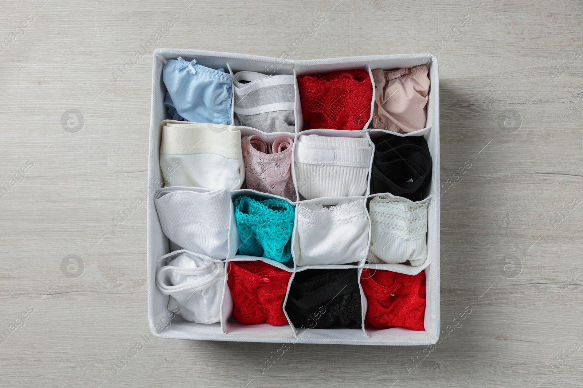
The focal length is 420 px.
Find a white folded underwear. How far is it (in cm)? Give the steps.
Location: (201, 155)
Edges: (160, 145), (243, 166)
Size in pixels = √((243 - 160)² + (166 - 145)²) = 86 px
Real size ≈ 9.4 cm
Distance from the camera = focal length × real size / size in pixels = 420 × 9.4 / 86 = 45.9 cm
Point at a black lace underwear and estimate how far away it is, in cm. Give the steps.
Location: (325, 299)
Edges: (287, 299), (360, 299)
Size in pixels = 360 - 287 = 73 px
Real size ≈ 8.2 cm
Distance from the camera = focal length × real size / size in pixels = 420 × 8.2 / 73 = 47.2 cm
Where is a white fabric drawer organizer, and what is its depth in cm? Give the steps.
Location: (308, 204)
Edges: (182, 337), (427, 56)
Size in pixels = √((427 - 182)² + (337 - 56)²) = 373 px
Real size ≈ 41.7 cm
Distance from the camera = focal length × real size / size in pixels = 420 × 41.7 / 373 = 47.0 cm
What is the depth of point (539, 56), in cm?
53.5
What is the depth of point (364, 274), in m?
0.478
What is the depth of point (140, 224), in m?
0.543
